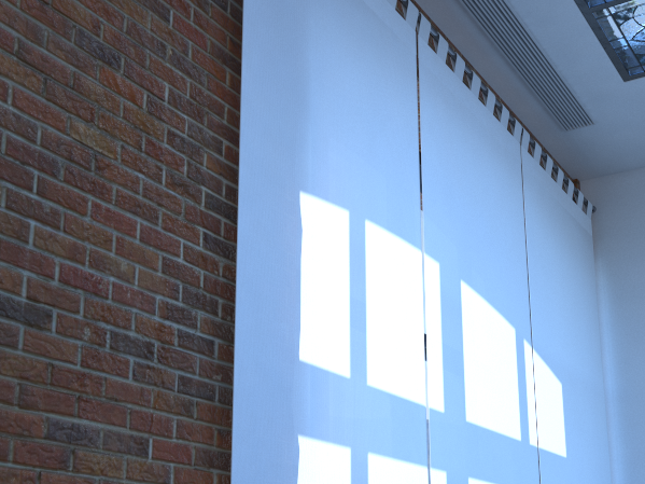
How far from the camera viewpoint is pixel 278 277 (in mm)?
3091

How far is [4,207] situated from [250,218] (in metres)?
0.92

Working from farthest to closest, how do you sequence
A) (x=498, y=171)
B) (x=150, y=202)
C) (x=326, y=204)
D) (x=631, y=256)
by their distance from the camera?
(x=631, y=256), (x=498, y=171), (x=326, y=204), (x=150, y=202)

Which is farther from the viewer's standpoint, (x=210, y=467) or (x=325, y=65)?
(x=325, y=65)

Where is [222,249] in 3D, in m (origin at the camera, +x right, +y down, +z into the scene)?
(-0.31, 0.02, 2.98)

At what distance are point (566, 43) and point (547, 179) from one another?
0.98 meters

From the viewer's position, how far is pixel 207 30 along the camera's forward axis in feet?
10.3

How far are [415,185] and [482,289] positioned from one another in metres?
0.78

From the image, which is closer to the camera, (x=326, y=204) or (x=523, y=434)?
(x=326, y=204)

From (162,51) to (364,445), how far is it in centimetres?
152

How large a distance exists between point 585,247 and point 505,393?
6.72 feet

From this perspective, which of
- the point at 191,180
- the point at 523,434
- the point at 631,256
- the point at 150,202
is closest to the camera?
the point at 150,202

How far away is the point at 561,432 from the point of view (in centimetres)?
532

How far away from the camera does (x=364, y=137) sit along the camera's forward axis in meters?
3.82

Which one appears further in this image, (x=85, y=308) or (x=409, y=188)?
(x=409, y=188)

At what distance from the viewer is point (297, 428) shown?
3021mm

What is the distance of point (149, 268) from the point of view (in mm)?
2664

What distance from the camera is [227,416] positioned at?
9.33 feet

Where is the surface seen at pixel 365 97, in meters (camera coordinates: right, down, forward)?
(0.17, -0.57, 3.90)

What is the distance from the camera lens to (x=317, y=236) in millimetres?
3355

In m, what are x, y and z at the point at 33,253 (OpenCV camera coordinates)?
(-0.70, 0.03, 2.31)

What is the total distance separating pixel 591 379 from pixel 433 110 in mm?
2426

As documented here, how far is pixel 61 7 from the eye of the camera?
2567 millimetres
